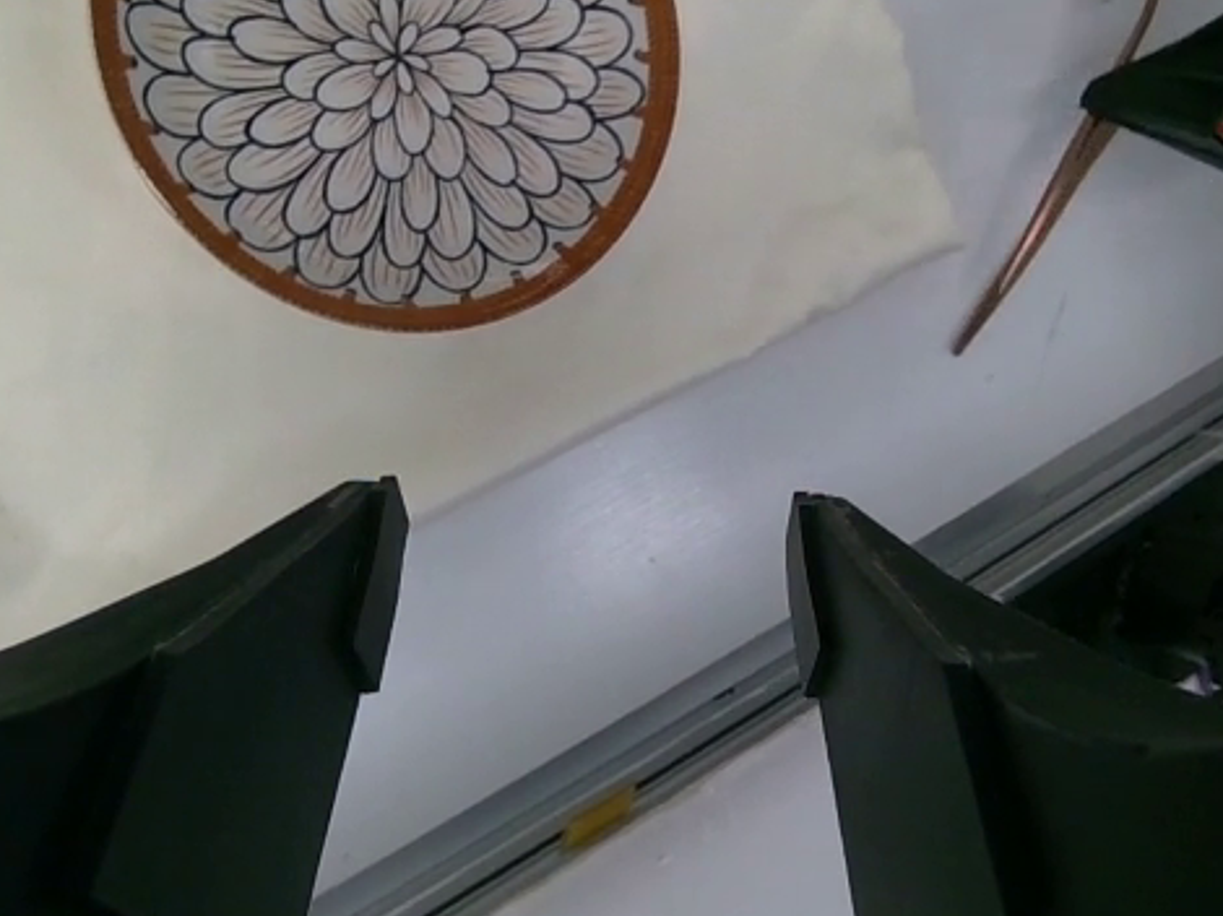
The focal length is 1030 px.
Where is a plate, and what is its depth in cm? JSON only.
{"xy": [383, 3], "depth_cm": 37.4}
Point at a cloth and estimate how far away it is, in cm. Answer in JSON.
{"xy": [53, 407], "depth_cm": 34.8}
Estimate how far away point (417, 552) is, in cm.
41.0
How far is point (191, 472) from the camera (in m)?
0.369
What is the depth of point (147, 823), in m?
0.080
